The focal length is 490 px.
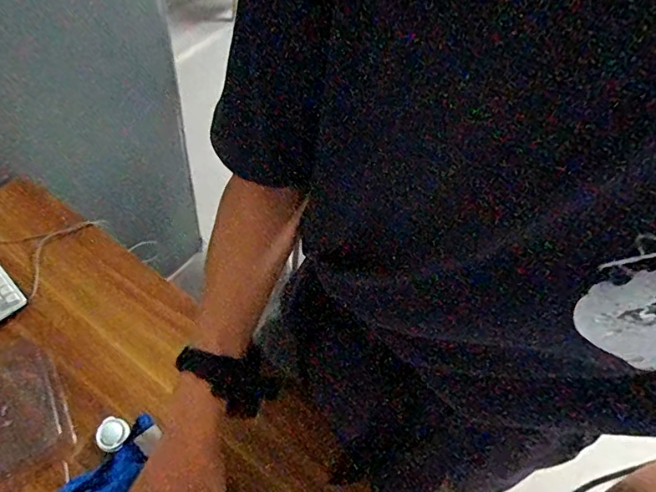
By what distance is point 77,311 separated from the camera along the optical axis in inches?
28.80

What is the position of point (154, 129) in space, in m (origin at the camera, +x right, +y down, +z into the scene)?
(-0.413, -0.274, 1.127)

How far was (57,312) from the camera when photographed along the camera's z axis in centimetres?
72.5

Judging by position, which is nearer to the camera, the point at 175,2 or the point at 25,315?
the point at 25,315

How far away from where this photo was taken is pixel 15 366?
67.0cm

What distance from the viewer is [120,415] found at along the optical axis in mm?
656

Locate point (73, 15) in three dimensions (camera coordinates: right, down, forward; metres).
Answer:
(-0.354, -0.321, 0.653)

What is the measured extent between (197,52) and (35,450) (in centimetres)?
208.9

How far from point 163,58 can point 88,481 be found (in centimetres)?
81.5

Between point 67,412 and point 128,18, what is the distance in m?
0.66

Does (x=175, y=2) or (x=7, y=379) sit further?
(x=175, y=2)

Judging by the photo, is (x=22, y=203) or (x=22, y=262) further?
(x=22, y=203)

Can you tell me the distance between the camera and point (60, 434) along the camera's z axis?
644mm

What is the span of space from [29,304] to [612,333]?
2.521 ft

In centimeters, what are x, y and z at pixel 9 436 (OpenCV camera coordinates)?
(-43.3, 25.8, 62.9)

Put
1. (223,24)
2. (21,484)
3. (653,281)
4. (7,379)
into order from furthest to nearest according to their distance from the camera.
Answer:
(223,24)
(7,379)
(21,484)
(653,281)

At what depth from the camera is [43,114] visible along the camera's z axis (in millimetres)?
744

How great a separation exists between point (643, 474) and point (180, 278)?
0.97 meters

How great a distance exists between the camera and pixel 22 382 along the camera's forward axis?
2.174 ft

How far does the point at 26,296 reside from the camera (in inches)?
28.74

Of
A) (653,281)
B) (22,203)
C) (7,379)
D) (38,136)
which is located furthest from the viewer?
(22,203)

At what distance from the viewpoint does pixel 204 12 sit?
2.54 metres

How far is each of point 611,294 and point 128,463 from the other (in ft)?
1.81
